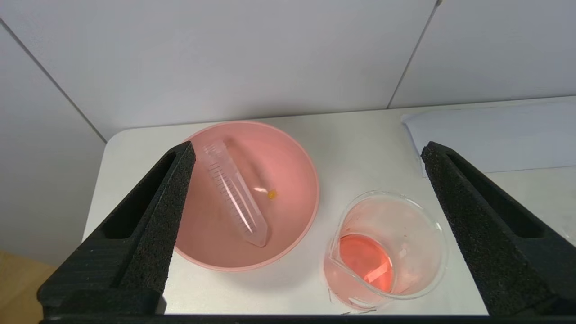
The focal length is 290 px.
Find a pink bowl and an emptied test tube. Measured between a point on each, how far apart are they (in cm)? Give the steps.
Pink bowl: at (271, 158), depth ≈ 32.6 cm
Emptied test tube: at (249, 219), depth ≈ 29.3 cm
Offset in the image plane ≈ 6.6 cm
Depth offset = 32.6 − 29.3 = 3.3 cm
Distance = √(offset in the image plane² + depth offset²) = √(6.6² + 3.3²) = 7.4 cm
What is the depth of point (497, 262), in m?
0.08
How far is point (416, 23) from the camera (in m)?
0.31
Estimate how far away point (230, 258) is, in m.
0.28
